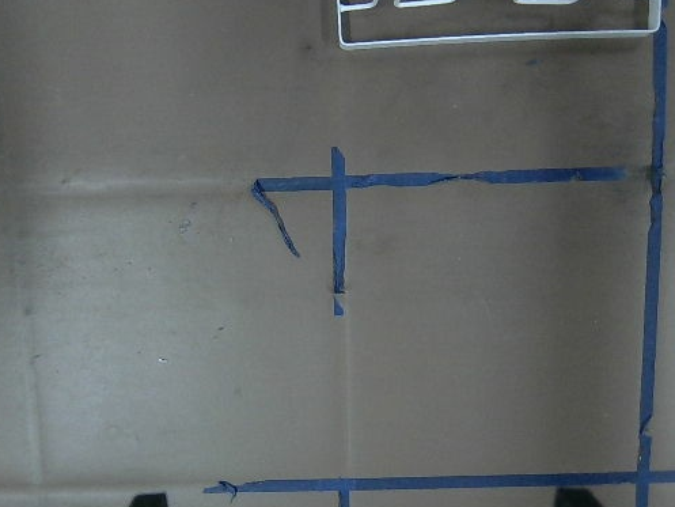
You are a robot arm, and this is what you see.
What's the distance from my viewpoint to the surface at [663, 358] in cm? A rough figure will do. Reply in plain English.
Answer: In this image, the depth of the surface at [663, 358] is roughly 50 centimeters.
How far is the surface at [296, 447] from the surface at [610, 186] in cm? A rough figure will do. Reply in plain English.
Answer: Taking depth into account, the surface at [296, 447] and the surface at [610, 186] are 32 centimeters apart.
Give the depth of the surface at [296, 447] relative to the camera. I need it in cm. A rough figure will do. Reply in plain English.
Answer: The range from the camera to the surface at [296, 447] is 50 centimeters.
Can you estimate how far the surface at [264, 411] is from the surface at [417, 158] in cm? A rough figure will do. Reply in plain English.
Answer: Between the surface at [417, 158] and the surface at [264, 411], the distance is 23 centimeters.
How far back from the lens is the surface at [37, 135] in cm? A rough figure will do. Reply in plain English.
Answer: Judging by eye, the surface at [37, 135] is 47 centimeters from the camera.
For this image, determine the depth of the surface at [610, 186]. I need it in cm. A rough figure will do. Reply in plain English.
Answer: The surface at [610, 186] sits 49 centimeters from the camera.
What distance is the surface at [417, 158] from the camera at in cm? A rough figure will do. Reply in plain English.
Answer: The camera's distance to the surface at [417, 158] comes out to 48 centimeters.
